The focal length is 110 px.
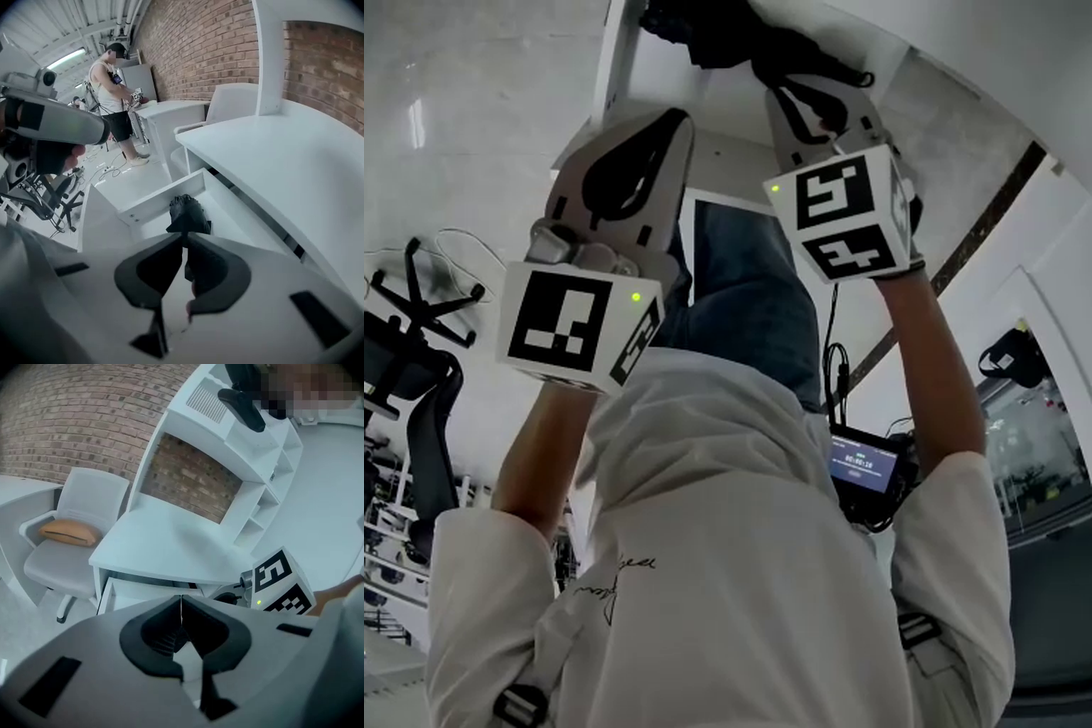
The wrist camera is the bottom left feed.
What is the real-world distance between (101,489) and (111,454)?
0.823ft

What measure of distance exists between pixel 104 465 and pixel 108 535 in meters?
0.647

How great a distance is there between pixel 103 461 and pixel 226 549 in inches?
38.73

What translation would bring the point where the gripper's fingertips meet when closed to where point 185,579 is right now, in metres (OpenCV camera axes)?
(0.002, 0.033, 0.158)

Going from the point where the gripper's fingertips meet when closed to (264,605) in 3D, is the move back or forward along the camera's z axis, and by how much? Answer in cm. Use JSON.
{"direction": "back", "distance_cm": 1.9}

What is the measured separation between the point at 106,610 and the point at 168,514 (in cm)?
61.4

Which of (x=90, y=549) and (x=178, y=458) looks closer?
(x=90, y=549)

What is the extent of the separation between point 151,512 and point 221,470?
64.3 centimetres

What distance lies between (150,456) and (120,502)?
0.327 m

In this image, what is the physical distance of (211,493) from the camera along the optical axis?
0.812 metres

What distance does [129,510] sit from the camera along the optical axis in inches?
18.65

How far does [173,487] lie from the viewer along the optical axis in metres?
0.721

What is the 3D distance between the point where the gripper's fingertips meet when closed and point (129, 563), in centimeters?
16.7

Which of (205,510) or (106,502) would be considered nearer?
(106,502)

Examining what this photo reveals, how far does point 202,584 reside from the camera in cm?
43.5

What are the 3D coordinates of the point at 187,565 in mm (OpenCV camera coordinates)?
(16, 58, 315)

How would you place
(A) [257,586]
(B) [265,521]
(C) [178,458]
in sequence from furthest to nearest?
(B) [265,521] > (C) [178,458] > (A) [257,586]

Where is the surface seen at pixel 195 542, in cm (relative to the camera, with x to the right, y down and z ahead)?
(6.1, -1.8, 49.8)

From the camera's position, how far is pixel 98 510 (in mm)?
576

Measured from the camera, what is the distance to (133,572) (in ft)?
0.715

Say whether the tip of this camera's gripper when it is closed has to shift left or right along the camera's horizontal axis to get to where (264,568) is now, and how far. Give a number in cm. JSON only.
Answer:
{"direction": "right", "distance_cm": 10.9}

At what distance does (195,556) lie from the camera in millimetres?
382

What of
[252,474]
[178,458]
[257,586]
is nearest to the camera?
[257,586]

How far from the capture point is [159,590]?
1.155 ft

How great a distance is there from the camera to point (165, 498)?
751mm

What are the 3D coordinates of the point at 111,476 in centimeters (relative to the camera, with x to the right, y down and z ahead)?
(-45.1, -44.8, 54.8)
